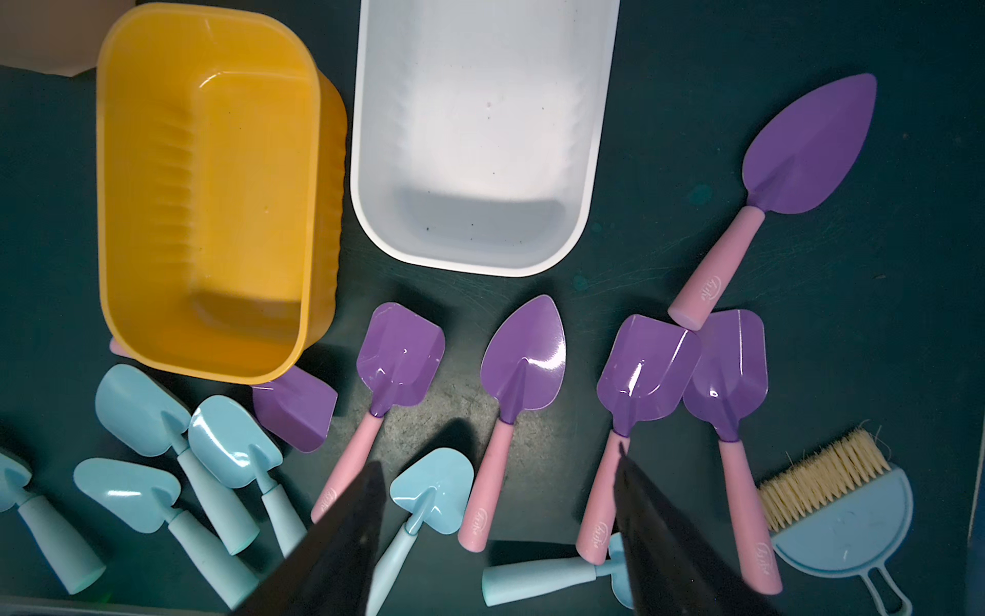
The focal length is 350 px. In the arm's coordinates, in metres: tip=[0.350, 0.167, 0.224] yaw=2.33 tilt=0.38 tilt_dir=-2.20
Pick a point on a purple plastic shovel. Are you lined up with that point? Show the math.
Purple plastic shovel: pixel (802, 155)
Spot straight below the gripper: (511, 334)
Gap right in the image ≈ 0.223 m
Gap up in the image ≈ 0.135 m
Image right, in the arm's axes = (cos(yaw), sin(yaw)) = (cos(2.33), sin(2.33)) = (-0.688, 0.725)
Image up, in the arm's axes = (-sin(yaw), cos(yaw)) = (-0.725, -0.688)
Move = gap right · image right + gap up · image up = 0.223 · (-0.688, 0.725) + 0.135 · (-0.725, -0.688) = (-0.251, 0.069) m
Target = tip + move = (0.350, 0.167) + (-0.251, 0.069) = (0.099, 0.236) m
Distance to move = √((-0.251)² + 0.069²) = 0.260 m
Lined up (within 0.02 m)? 0.260 ≥ 0.02, so no
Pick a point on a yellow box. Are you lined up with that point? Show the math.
Yellow box: pixel (220, 112)
Spot straight below the gripper: (511, 334)
Gap right in the image ≈ -0.254 m
Gap up in the image ≈ 0.177 m
Image right, in the arm's axes = (cos(yaw), sin(yaw)) = (cos(2.33), sin(2.33)) = (-0.688, 0.725)
Image up, in the arm's axes = (-sin(yaw), cos(yaw)) = (-0.725, -0.688)
Move = gap right · image right + gap up · image up = -0.254 · (-0.688, 0.725) + 0.177 · (-0.725, -0.688) = (0.046, -0.306) m
Target = tip + move = (0.350, 0.167) + (0.046, -0.306) = (0.396, -0.139) m
Distance to move = √(0.046² + (-0.306)²) = 0.309 m
Lined up (within 0.02 m)? 0.309 ≥ 0.02, so no
